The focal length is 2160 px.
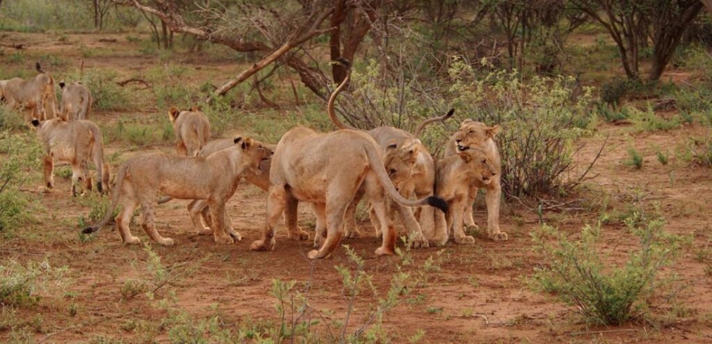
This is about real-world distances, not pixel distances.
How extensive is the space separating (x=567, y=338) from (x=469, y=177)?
15.2 ft

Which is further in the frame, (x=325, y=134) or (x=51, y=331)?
(x=325, y=134)

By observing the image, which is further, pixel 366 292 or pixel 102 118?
pixel 102 118

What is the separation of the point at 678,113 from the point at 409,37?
383 cm

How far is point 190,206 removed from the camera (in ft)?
59.5

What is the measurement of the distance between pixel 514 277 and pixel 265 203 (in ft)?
22.2

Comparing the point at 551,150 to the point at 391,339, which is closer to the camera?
the point at 391,339

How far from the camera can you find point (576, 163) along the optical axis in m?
20.6

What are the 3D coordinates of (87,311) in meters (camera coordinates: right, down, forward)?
(-1.59, 0.82, 12.76)

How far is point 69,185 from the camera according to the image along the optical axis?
74.7 ft

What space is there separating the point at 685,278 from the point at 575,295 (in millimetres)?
2057

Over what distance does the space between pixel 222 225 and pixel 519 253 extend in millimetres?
2518

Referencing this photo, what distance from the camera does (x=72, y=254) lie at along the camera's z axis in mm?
16016

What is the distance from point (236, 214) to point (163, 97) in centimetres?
1411

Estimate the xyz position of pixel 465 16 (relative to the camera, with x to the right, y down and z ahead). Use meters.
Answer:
(2.39, -3.39, 47.16)

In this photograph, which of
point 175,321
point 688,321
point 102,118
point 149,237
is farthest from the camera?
point 102,118

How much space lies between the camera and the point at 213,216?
55.2ft

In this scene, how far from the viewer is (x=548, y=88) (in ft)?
116

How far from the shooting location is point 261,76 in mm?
37844

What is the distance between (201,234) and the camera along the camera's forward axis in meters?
17.9

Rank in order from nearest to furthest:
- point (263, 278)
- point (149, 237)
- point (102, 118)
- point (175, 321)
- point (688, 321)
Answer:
point (175, 321) → point (688, 321) → point (263, 278) → point (149, 237) → point (102, 118)

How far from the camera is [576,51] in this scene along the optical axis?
41.7 meters

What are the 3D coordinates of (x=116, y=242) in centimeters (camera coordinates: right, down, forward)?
(-188, 55, 1694)
